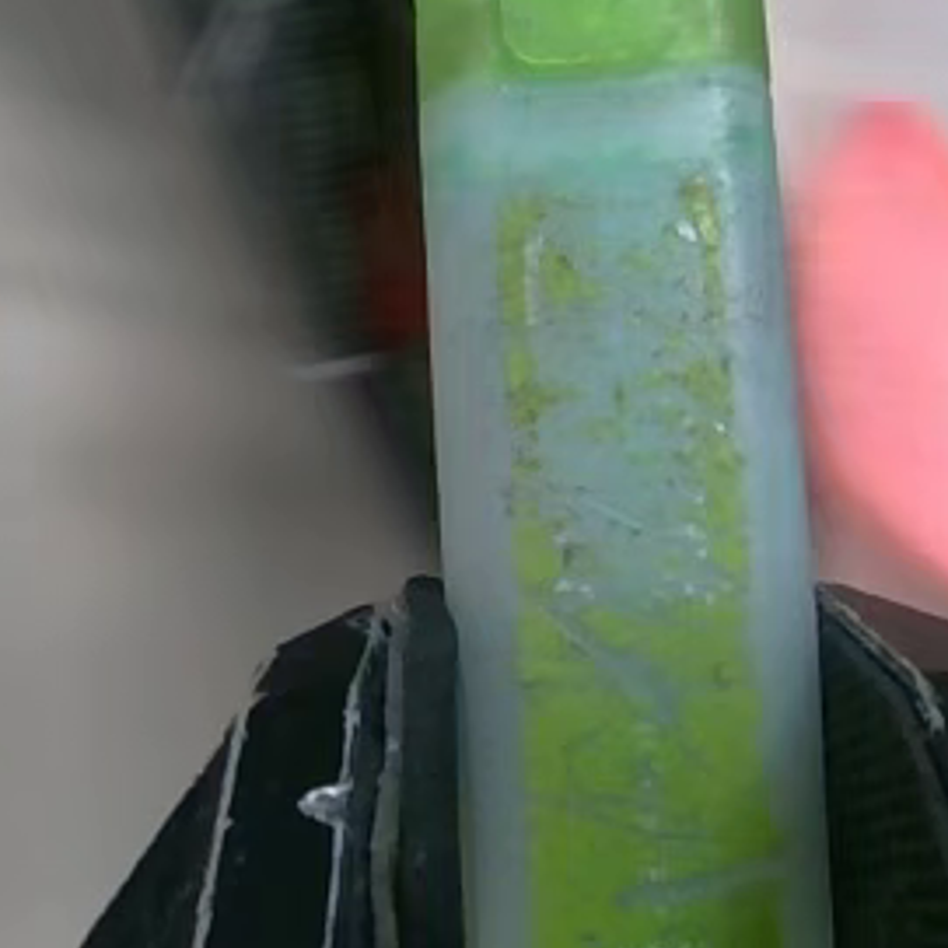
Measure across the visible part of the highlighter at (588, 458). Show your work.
Actual span ≈ 2.3 cm
Opposite edges: (439, 471), (798, 442)
Apparent span = sqrt((798 - 439)^2 + (471 - 442)^2) = 360 px
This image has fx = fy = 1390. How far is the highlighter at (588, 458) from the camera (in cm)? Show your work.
Distance = focal length * actual span / apparent span = 1390 * 2.3 / 360 = 8.9 cm
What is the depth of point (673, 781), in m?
0.084
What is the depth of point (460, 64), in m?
0.093
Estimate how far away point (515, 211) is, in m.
0.090
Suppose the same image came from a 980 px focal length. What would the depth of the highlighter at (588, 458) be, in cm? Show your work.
Distance = focal length * actual span / apparent span = 980 * 2.3 / 360 = 6.3 cm
